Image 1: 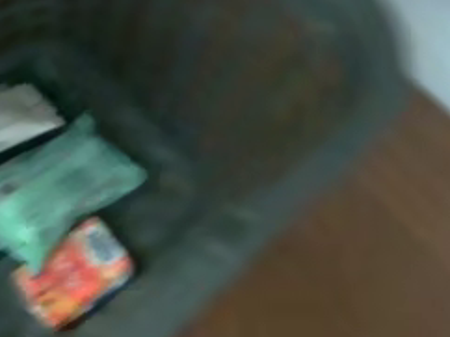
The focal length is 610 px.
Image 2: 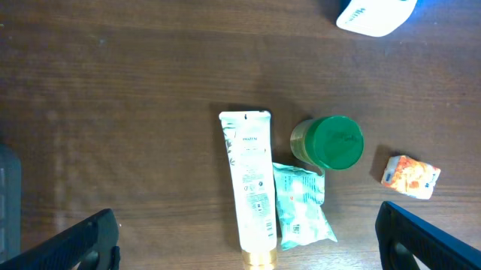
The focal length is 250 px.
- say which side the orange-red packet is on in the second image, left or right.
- Right.
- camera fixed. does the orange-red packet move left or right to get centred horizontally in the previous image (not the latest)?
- Right.
